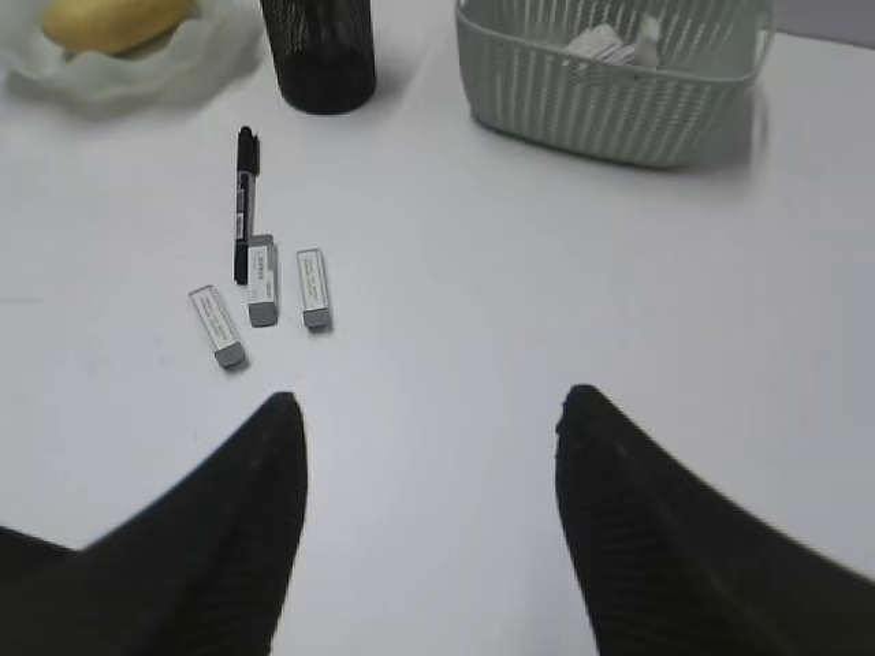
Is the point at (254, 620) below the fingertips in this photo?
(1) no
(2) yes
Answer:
(2) yes
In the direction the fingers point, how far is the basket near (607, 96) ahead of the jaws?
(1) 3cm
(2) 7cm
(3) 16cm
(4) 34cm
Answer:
(4) 34cm
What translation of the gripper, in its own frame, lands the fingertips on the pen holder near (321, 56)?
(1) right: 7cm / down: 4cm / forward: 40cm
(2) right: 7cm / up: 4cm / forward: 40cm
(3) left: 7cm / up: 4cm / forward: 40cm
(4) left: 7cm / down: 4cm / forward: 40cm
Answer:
(3) left: 7cm / up: 4cm / forward: 40cm
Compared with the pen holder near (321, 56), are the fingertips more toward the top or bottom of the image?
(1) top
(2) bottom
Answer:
(2) bottom
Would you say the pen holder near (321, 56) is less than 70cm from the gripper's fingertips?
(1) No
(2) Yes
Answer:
(2) Yes
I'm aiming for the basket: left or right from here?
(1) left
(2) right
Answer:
(2) right
